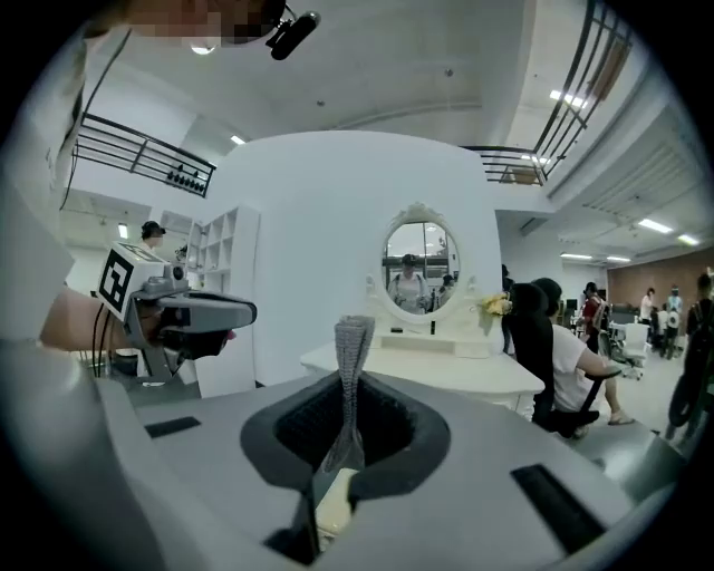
1. Tell me if the point at (234, 177) is farther away than the point at (334, 156).
(1) Yes
(2) No
(1) Yes
2. Can you tell how far the point at (249, 254) is from the camera?
(1) 1.49 m
(2) 0.54 m
(3) 0.90 m
(1) 1.49 m
3. Work out how far the point at (249, 254) is from the point at (326, 143).
(1) 0.61 m
(2) 1.33 m
(3) 0.28 m
(2) 1.33 m
4. Let me know the depth of the point at (326, 143).
(1) 1.32 m
(2) 2.08 m
(1) 1.32 m
5. i need the depth for the point at (488, 228)
(1) 1.22 m
(2) 0.55 m
(3) 0.37 m
(4) 0.82 m
(4) 0.82 m
